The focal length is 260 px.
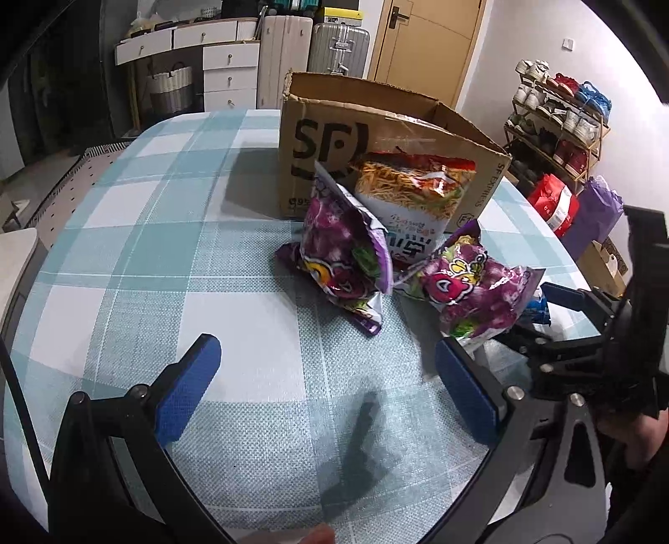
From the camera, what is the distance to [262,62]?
1292 mm

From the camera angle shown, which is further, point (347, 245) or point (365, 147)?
point (365, 147)

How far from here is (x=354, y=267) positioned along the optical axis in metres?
0.162

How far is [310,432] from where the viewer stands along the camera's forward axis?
0.132 meters

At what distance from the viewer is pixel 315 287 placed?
0.203m

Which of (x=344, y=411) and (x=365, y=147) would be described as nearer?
(x=344, y=411)

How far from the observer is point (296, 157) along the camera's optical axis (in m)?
0.198

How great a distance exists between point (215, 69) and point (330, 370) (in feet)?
6.370

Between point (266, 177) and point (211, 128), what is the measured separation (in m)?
0.221

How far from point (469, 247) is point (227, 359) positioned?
0.610 feet

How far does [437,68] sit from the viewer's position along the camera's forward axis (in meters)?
2.192

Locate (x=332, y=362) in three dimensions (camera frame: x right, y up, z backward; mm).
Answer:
(4, -64, -165)

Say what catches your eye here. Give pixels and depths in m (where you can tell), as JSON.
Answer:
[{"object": "noodle snack bag", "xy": [414, 197], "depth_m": 0.166}, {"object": "open cardboard box", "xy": [389, 142], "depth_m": 0.191}, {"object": "checked tablecloth", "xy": [167, 251], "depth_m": 0.202}, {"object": "purple snack bag", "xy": [343, 260], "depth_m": 0.161}, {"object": "shoe rack", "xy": [560, 121]}]

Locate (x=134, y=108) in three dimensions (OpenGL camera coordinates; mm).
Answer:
(-1534, 1258, -1331)

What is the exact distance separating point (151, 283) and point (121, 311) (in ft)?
0.119

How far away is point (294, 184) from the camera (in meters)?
0.219

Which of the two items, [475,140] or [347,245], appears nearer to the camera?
[347,245]

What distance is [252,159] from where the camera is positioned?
0.325 metres
